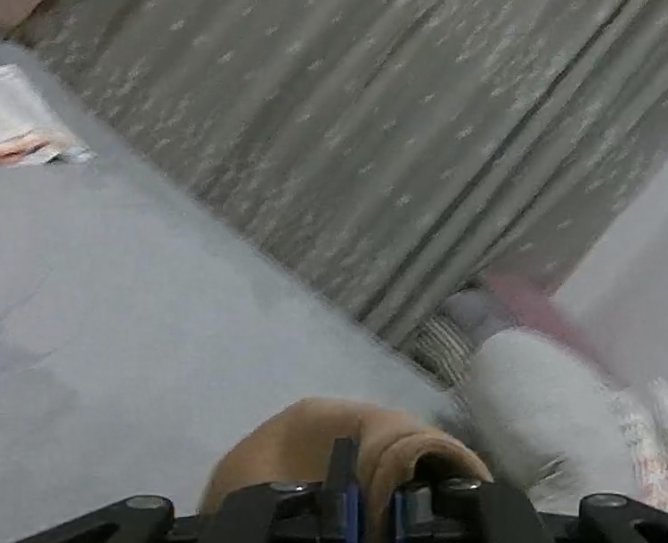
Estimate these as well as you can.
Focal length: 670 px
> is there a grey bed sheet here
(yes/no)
Yes.
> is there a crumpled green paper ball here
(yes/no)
No.
